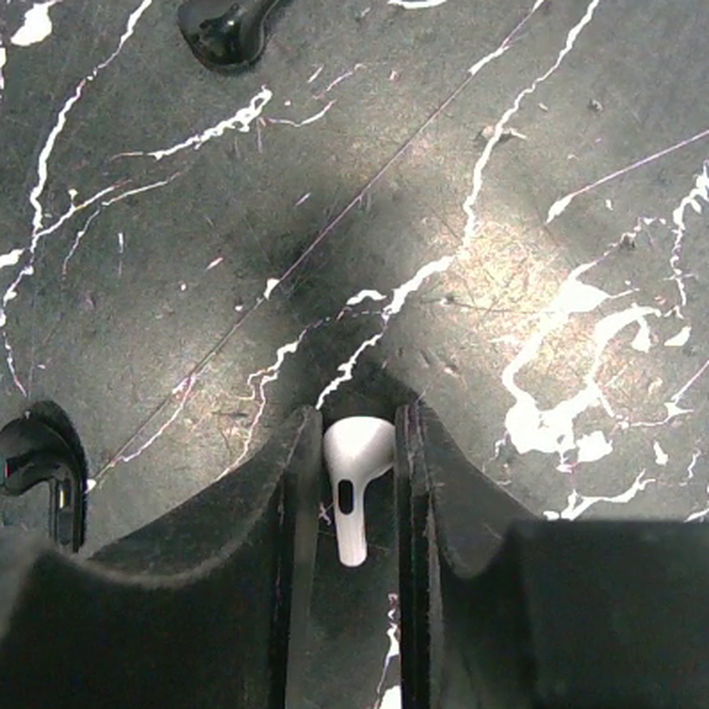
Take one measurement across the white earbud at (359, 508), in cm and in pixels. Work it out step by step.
True span ≈ 3.3 cm
Opposite edges: (359, 417), (359, 563)
Span in the image = 563 - 417 = 146 px
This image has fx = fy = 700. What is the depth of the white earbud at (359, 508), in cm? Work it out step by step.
Depth = focal length * true span / span in the image = 700 * 3.3 / 146 = 15.8 cm
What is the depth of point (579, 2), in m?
0.14
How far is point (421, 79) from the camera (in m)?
0.14
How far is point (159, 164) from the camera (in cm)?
14.4
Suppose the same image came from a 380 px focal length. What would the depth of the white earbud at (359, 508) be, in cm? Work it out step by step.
Depth = focal length * true span / span in the image = 380 * 3.3 / 146 = 8.6 cm
